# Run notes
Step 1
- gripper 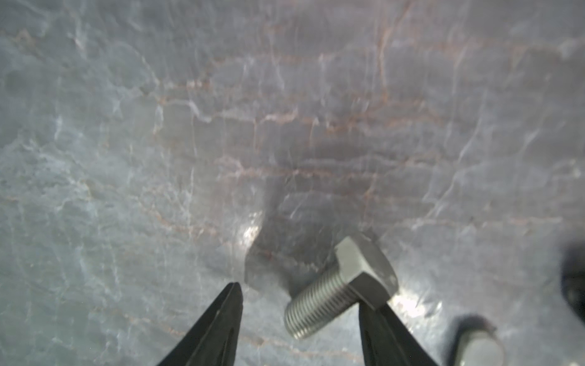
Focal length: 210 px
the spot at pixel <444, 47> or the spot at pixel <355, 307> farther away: The spot at pixel <355, 307>.
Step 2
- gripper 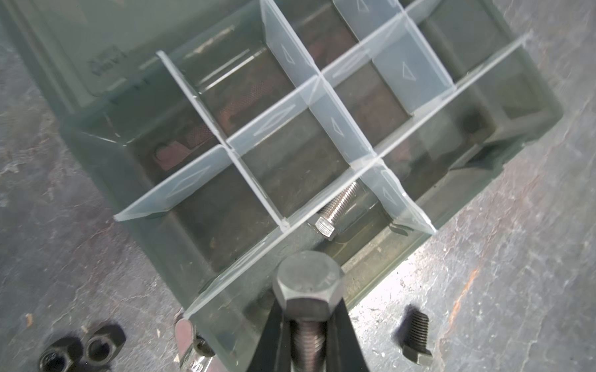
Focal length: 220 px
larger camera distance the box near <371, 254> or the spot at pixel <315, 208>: The box near <371, 254>.
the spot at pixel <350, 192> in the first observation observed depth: 9 cm.
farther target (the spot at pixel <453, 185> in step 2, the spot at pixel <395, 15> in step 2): The spot at pixel <453, 185> in step 2.
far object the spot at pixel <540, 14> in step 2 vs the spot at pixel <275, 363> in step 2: The spot at pixel <540, 14> in step 2.
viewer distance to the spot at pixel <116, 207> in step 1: 11 cm.
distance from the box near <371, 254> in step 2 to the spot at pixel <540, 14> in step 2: 30 cm.
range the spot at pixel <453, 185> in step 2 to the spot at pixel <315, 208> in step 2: 13 cm.
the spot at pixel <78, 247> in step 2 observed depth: 18 cm.
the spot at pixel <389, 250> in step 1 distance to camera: 9 cm.
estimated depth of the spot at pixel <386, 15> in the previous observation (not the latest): 7 cm.
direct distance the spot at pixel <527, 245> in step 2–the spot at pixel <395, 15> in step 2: 23 cm.
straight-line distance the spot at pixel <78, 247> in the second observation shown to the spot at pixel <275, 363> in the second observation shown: 21 cm.
